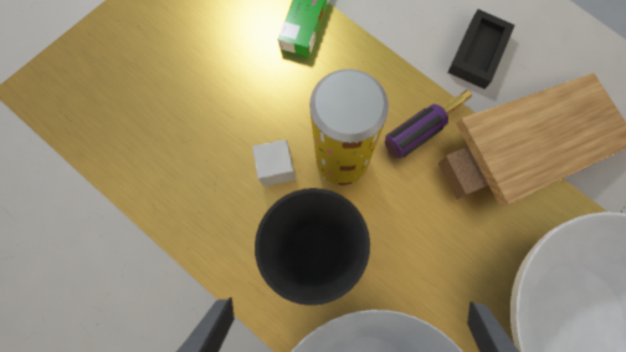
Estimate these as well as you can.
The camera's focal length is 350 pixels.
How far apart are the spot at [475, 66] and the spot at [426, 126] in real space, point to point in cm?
10 centimetres
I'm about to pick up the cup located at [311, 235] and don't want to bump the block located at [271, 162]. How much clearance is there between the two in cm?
4 centimetres
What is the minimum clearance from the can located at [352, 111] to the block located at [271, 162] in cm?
2 centimetres
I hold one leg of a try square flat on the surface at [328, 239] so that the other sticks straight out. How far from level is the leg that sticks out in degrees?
90°
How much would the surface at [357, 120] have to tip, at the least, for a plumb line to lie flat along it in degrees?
90°
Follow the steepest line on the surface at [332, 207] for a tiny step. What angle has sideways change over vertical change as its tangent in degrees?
8°
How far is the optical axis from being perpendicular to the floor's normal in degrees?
75°
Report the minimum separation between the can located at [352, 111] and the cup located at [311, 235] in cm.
3 centimetres
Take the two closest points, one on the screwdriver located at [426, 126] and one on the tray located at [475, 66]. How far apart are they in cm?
2 centimetres
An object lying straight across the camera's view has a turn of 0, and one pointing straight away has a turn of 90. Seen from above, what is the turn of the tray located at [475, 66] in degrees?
63°
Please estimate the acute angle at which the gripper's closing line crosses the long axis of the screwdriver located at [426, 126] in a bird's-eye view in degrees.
38°
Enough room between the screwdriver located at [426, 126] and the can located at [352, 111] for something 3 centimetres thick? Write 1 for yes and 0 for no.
0
